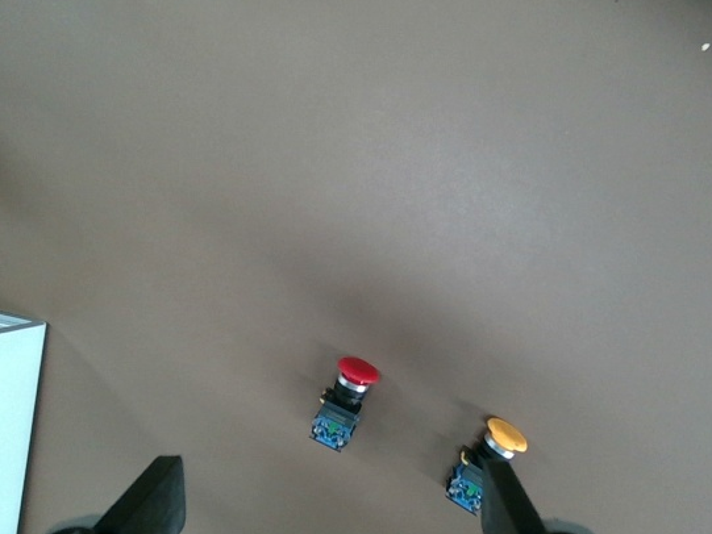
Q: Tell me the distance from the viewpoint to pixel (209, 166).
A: Approximately 0.479 meters.
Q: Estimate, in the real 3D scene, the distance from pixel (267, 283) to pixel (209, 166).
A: Approximately 0.121 meters.
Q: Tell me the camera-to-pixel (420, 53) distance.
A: Approximately 0.442 meters.
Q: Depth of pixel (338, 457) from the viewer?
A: Approximately 0.476 meters.
